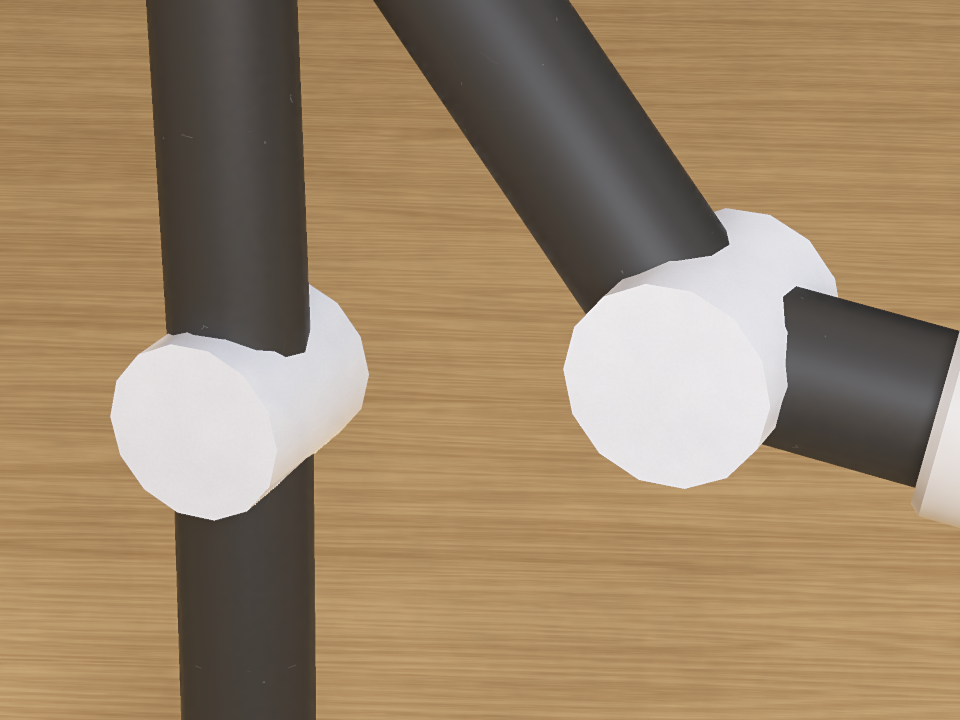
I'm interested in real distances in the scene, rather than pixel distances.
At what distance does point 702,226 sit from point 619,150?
1.29 inches

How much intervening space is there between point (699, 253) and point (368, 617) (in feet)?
1.453

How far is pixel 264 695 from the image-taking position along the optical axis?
95.9cm

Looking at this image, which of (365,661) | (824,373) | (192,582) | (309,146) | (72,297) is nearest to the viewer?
(824,373)

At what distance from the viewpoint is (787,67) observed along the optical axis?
75.99 inches

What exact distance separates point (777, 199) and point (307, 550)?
79.1 centimetres

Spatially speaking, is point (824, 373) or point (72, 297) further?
point (72, 297)

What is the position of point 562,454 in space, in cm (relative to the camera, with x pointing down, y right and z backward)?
(4.6, 4.0, -135.3)

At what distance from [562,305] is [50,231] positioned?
314 mm

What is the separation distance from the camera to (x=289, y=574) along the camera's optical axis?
946 millimetres

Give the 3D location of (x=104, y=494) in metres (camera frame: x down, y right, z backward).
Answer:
(0.064, -0.177, -1.305)

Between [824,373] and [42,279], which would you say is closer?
[824,373]

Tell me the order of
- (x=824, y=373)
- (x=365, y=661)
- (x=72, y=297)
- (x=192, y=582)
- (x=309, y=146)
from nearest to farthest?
(x=824, y=373) < (x=192, y=582) < (x=365, y=661) < (x=72, y=297) < (x=309, y=146)

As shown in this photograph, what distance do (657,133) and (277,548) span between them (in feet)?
0.714

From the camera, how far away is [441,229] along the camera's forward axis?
5.351ft

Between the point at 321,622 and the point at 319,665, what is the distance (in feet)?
0.121

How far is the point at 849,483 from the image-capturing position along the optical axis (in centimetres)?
132.8

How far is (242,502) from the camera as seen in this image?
91.2 cm

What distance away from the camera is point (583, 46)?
807 mm

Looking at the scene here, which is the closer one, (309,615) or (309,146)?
(309,615)

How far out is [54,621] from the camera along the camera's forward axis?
3.912ft

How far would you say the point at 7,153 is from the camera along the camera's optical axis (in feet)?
5.712

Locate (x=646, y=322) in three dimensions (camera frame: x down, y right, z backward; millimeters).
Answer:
(-11, 47, -781)
